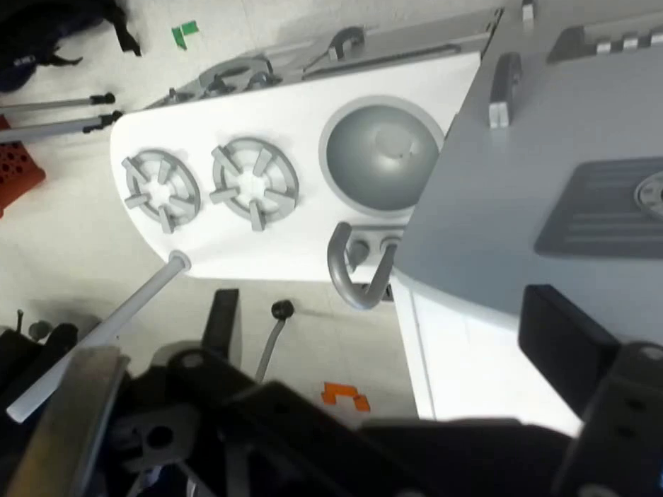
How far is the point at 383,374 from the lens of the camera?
146.1cm

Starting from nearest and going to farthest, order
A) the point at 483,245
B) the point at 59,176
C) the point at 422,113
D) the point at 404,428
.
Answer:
the point at 404,428, the point at 483,245, the point at 422,113, the point at 59,176

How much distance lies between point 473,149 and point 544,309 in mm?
199

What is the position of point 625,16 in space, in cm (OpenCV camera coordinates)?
(29.8, -23.7, 55.7)

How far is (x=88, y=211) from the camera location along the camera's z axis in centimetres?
154.2

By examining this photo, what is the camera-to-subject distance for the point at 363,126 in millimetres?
638

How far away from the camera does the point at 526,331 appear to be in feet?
0.544

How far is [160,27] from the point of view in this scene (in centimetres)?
111.1

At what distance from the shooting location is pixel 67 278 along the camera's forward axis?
1.780 m

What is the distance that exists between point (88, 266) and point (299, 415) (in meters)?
1.805

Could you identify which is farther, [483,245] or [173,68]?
[173,68]

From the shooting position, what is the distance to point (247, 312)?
5.011ft

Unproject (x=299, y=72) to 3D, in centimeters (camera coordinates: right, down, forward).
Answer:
(-4.3, -23.4, 68.9)

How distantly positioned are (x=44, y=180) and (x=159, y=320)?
0.574m

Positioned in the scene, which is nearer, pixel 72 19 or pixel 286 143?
pixel 286 143

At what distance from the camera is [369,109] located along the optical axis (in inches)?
24.39

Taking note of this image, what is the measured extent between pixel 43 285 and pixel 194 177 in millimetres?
1441
